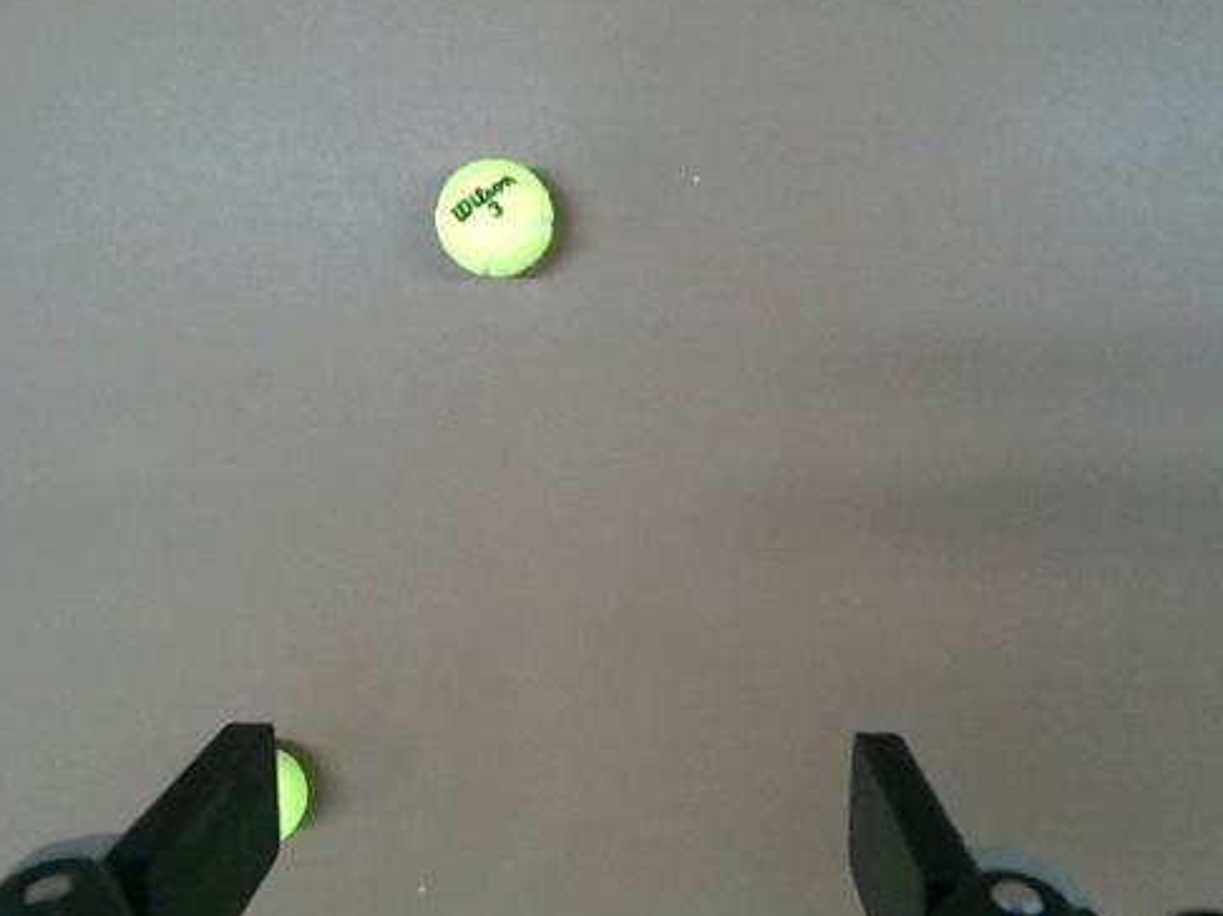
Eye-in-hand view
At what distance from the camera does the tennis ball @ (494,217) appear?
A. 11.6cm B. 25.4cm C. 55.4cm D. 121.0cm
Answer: C.
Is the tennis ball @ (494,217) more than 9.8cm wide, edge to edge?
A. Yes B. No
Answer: B.
